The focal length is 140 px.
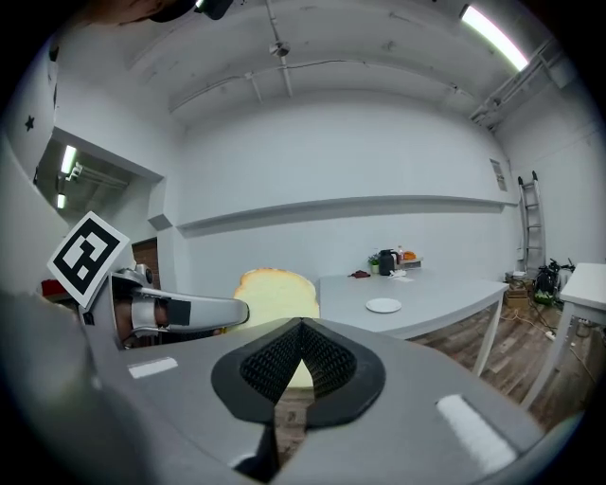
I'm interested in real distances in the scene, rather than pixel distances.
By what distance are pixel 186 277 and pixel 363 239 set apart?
207.5 centimetres

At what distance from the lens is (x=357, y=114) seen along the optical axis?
4.118 ft

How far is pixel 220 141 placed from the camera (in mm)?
1381

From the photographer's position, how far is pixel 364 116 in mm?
1247

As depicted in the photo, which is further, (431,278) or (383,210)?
(383,210)

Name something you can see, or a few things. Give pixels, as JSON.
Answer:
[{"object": "bread", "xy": [275, 292]}]

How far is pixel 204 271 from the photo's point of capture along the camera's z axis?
1467mm

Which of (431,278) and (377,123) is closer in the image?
(431,278)

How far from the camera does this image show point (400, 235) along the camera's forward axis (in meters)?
1.289

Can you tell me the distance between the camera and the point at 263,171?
4.279ft

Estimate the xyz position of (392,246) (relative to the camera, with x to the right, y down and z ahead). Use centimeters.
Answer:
(88.2, 4.5, 129.1)

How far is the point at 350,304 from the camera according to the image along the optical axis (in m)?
0.629

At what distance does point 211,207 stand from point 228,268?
2.217 ft

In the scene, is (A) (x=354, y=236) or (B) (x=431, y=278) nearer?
(B) (x=431, y=278)

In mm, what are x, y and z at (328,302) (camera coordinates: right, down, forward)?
(124, 307, 690)

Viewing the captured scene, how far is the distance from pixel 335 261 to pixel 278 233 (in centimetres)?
61.9

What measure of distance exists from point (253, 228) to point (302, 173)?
0.734m

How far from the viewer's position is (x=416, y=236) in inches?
49.97
